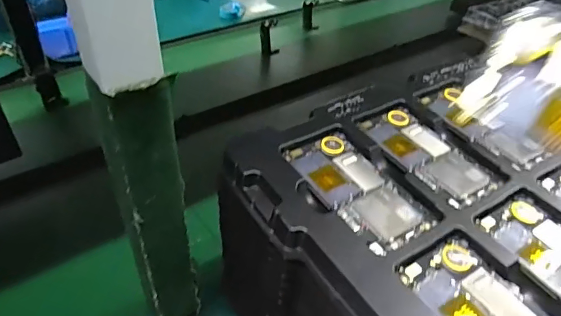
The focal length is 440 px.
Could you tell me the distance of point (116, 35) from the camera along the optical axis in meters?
0.26

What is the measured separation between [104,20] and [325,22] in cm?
112.3

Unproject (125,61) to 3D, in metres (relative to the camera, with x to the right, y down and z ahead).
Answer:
(-0.094, -0.059, 0.267)

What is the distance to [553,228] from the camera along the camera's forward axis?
1.110 ft

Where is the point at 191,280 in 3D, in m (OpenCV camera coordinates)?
(-0.084, 0.115, 0.415)

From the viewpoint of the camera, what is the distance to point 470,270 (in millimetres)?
306

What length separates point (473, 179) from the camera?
0.37 m

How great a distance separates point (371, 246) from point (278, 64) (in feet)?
2.87

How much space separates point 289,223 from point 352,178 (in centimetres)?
7.8

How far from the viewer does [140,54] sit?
10.63 inches

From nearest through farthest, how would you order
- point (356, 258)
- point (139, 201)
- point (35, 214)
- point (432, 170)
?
point (356, 258)
point (139, 201)
point (432, 170)
point (35, 214)

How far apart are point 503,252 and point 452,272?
1.73 inches

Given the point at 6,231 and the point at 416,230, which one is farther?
the point at 6,231

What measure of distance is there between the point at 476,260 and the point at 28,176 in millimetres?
637

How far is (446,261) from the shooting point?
1.022ft

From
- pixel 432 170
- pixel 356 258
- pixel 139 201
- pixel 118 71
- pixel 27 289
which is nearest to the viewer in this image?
pixel 118 71

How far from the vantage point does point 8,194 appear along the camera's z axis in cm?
66.0

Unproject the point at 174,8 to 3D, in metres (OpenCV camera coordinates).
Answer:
(-0.338, -0.477, 1.402)

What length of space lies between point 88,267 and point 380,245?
50.6 centimetres

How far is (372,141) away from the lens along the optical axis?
40.0 cm

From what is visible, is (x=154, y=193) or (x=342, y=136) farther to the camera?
(x=342, y=136)

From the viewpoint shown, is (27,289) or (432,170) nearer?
(432,170)

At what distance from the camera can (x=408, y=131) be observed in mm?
417
